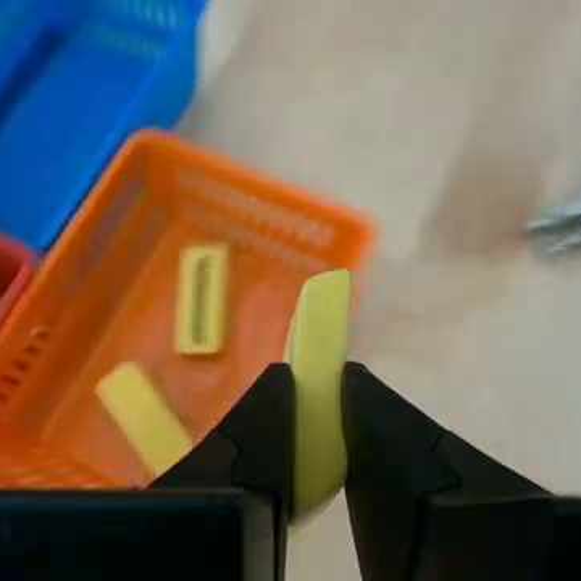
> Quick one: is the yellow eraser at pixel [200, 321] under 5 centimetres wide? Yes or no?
Yes.
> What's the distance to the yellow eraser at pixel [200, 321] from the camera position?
About 24.4 centimetres.
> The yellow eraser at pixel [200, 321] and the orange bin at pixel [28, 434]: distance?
About 9.0 centimetres.
